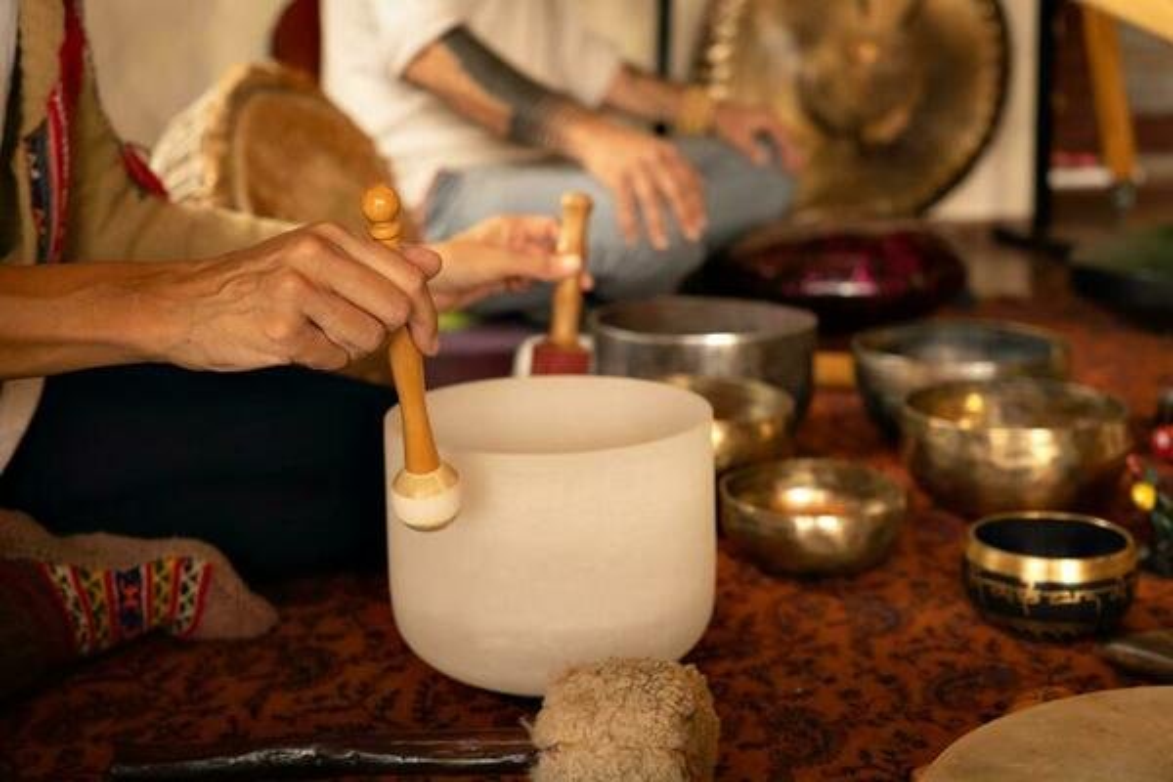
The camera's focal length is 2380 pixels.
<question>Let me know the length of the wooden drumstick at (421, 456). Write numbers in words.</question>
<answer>Twenty-two centimetres</answer>
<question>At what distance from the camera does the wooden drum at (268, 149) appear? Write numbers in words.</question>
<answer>Two hundred nineteen centimetres</answer>
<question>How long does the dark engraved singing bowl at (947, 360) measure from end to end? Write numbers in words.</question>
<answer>Twenty centimetres</answer>
